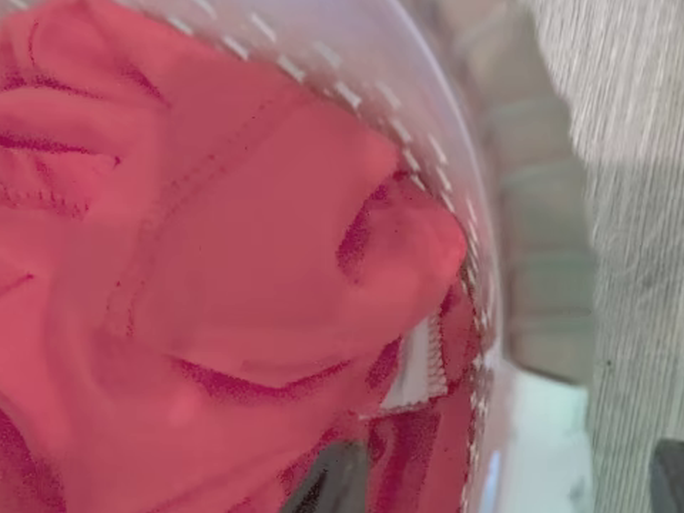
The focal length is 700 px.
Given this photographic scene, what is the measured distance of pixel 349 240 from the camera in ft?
0.49

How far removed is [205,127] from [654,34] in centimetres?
14.6

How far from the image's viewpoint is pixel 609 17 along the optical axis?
216 mm

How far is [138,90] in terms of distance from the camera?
155 millimetres

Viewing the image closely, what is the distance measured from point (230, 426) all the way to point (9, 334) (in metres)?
0.05

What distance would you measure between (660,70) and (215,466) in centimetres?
17.2

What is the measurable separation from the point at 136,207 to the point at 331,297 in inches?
1.57

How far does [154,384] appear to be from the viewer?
0.536 ft

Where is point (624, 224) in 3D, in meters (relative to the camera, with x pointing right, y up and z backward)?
(0.087, 0.011, -0.210)

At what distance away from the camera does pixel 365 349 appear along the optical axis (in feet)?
0.52

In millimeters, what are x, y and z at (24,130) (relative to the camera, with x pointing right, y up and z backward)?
(-63, 25, -163)

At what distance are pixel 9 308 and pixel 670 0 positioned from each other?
0.655ft

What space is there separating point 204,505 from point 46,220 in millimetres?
73

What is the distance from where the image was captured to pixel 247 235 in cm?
14.2

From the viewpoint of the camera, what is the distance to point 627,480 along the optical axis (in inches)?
7.96

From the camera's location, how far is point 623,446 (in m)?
0.20

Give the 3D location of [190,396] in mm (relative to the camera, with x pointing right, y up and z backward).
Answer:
(-33, -31, -163)

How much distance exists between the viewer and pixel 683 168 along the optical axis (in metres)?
0.21
